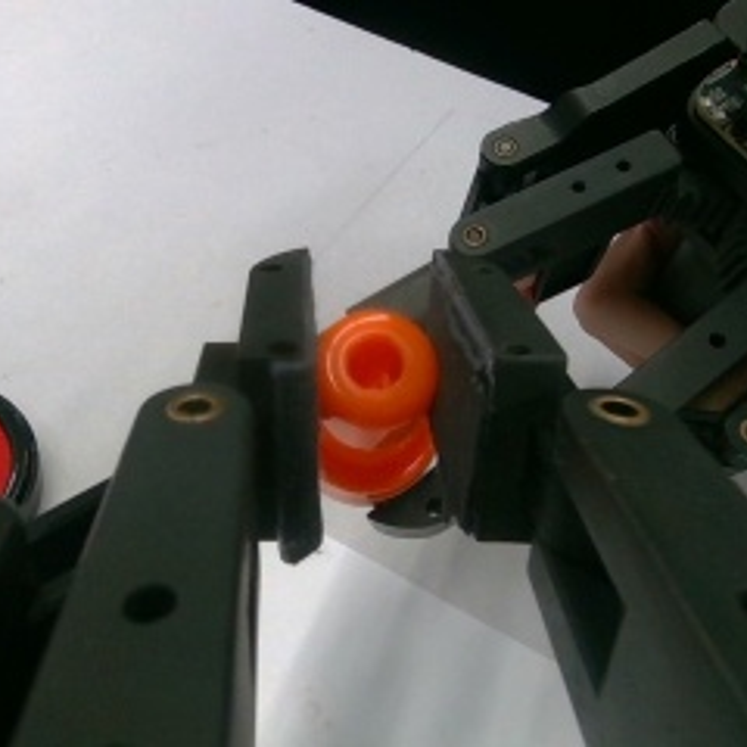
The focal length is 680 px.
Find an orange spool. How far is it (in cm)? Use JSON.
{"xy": [375, 350], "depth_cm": 10.4}
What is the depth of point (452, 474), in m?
0.09
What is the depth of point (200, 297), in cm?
26.3
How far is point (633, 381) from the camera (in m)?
0.12
